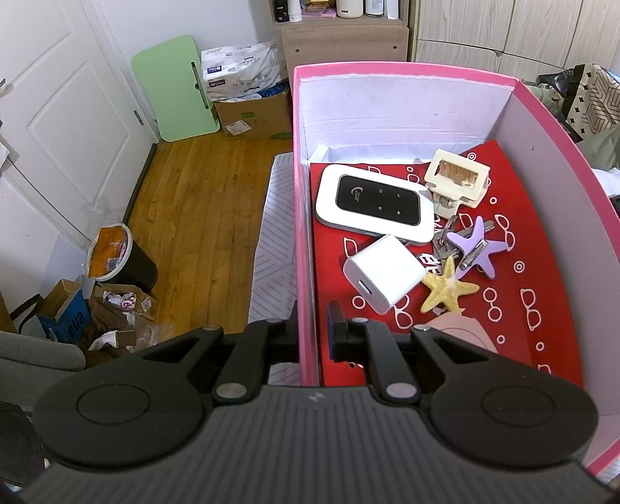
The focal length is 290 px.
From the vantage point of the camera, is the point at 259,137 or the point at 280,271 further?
the point at 259,137

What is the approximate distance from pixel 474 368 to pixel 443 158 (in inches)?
8.02

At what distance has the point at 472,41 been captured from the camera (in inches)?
29.63

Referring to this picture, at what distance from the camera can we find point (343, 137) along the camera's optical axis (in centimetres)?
25.0

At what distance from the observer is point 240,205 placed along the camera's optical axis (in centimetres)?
116.3

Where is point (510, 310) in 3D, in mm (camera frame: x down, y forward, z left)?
(54, 175, -147)

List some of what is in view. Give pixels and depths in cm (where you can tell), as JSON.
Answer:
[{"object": "cream clip holder", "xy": [457, 182], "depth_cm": 21.7}, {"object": "white pocket router", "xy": [374, 204], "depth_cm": 21.9}, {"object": "yellow starfish", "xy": [447, 289], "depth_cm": 18.9}, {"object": "pink box", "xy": [300, 217]}, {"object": "white charger cube", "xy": [383, 273], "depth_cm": 18.2}, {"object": "purple starfish clip", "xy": [478, 248], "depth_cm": 19.7}]

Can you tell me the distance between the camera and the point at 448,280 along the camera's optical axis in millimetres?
192

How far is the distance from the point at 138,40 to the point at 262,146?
2.940ft

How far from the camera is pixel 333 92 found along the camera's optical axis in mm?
209

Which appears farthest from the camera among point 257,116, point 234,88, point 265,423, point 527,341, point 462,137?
point 257,116

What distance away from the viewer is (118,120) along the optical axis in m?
1.09

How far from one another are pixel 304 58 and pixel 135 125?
3.250 ft

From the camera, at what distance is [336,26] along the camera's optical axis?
785 mm

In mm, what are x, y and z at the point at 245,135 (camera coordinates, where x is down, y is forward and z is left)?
(-516, 1337, 345)

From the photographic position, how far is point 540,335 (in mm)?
155

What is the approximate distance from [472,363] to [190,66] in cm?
150.7

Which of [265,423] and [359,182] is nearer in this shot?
[265,423]
